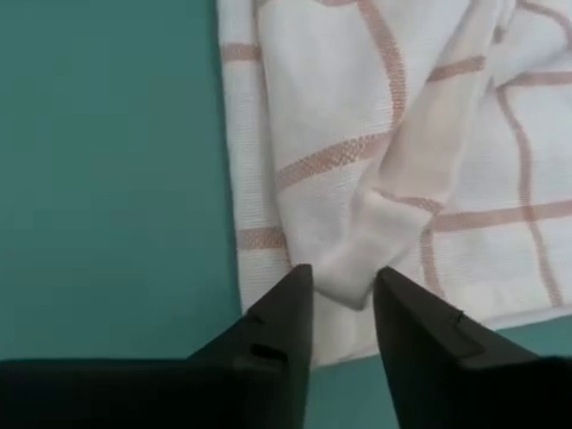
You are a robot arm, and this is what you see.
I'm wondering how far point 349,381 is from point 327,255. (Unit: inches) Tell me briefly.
The distance separating point 327,255 and point 349,381 is roughly 1.7 inches.

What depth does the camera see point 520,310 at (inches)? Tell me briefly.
The camera depth at point 520,310 is 5.6 inches.

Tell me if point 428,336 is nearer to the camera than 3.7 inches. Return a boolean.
True

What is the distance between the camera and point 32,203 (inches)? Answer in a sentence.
As far as I can tell, point 32,203 is 4.7 inches from the camera.

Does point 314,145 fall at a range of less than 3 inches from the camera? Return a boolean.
False

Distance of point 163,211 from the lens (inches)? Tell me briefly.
Point 163,211 has a depth from the camera of 5.0 inches.

